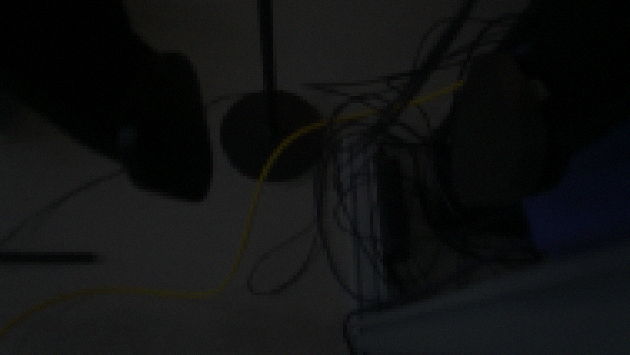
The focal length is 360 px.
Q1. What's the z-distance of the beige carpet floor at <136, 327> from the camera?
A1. Roughly 60.3 cm

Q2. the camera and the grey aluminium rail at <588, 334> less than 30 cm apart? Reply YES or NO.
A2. YES

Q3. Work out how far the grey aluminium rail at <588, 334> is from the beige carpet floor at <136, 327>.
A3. Roughly 63.8 cm

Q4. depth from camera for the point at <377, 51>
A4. Roughly 93.1 cm

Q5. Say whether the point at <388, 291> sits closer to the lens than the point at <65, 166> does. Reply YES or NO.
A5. YES

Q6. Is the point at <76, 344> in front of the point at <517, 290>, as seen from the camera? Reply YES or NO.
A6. NO

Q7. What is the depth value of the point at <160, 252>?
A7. Roughly 65.6 cm

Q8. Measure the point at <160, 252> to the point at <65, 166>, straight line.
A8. Roughly 26.3 cm

